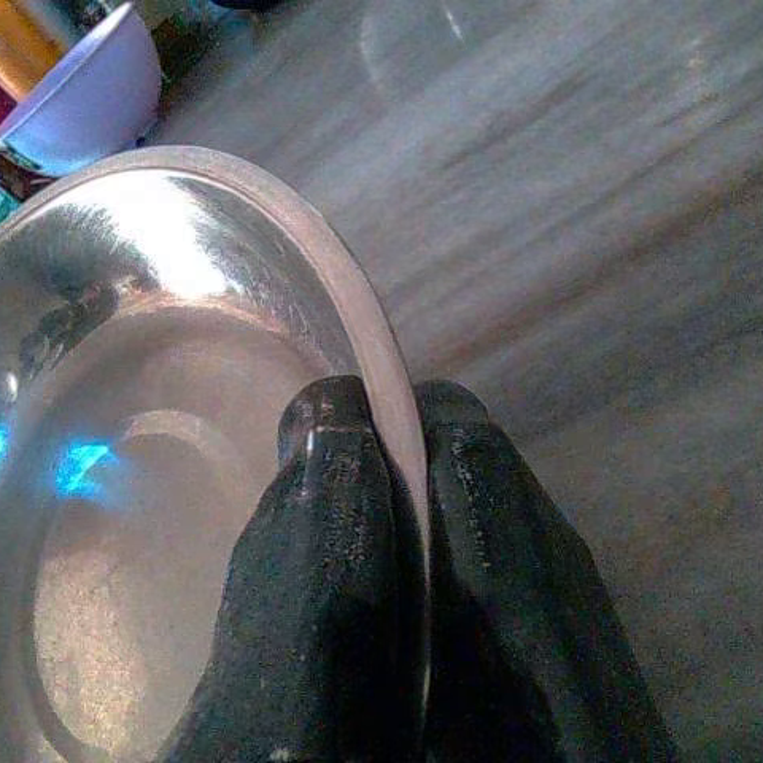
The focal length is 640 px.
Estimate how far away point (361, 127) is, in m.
0.224
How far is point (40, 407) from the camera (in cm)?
17.3
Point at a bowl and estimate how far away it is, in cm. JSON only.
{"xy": [91, 107], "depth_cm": 38.8}
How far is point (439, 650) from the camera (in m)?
0.064
